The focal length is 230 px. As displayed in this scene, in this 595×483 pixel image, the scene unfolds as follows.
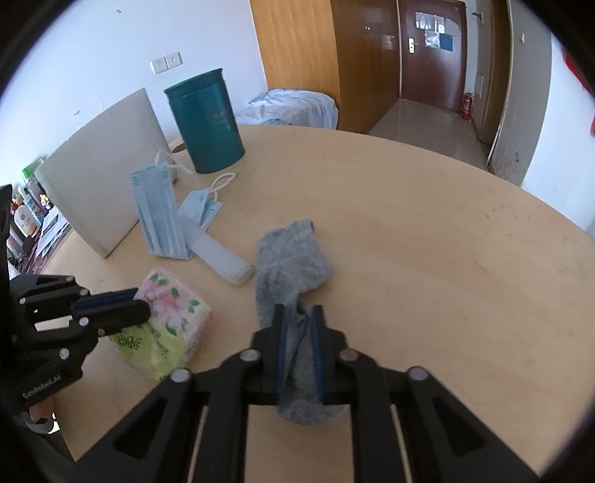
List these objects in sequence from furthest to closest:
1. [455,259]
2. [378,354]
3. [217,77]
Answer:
[217,77]
[455,259]
[378,354]

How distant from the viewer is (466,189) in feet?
0.697

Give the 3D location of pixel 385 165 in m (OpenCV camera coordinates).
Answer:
(0.108, -0.108, 0.253)

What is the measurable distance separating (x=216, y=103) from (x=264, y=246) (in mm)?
214

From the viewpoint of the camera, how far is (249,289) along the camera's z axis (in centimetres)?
17.2

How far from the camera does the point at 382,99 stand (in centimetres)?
199.6

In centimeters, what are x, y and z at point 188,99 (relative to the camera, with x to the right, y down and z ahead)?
(-13.6, -19.1, 21.3)

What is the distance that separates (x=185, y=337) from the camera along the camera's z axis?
0.426 ft

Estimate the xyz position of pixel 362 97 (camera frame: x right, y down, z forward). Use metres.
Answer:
(0.533, -1.281, 1.508)

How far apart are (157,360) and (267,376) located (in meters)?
0.101

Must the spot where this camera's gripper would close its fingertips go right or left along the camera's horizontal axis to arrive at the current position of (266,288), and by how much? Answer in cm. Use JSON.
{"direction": "left", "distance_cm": 2.1}

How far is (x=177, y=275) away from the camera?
0.627ft

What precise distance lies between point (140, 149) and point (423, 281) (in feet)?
1.149

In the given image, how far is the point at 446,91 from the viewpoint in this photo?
2190 millimetres

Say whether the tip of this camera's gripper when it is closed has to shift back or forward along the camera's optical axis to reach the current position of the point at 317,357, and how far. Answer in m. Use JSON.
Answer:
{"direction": "back", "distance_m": 0.047}

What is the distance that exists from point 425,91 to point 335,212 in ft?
12.378

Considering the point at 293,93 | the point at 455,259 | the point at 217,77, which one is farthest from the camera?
the point at 293,93

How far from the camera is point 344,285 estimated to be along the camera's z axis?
0.164 metres

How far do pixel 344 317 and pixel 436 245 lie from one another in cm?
10.5

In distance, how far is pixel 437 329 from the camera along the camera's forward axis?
0.427 feet

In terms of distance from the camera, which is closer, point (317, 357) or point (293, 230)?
point (317, 357)

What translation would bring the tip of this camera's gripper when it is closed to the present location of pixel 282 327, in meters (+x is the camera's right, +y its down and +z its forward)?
(-0.008, -0.003, -0.032)

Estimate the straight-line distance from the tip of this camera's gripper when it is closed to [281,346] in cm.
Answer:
4.3

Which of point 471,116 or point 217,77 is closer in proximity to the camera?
point 217,77

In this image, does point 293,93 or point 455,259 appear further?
point 293,93

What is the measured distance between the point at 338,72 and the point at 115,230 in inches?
58.31

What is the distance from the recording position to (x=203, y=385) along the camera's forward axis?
0.066 m
